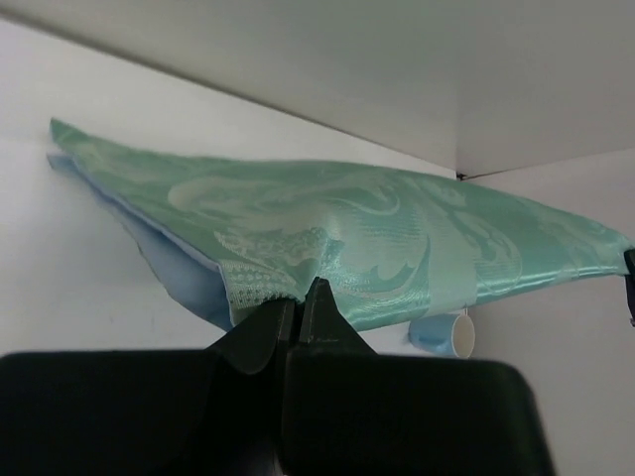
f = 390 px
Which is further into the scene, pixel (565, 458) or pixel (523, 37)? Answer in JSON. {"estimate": "pixel (565, 458)"}
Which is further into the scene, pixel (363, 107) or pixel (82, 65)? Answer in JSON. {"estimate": "pixel (363, 107)"}
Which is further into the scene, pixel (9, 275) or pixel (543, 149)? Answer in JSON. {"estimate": "pixel (543, 149)"}
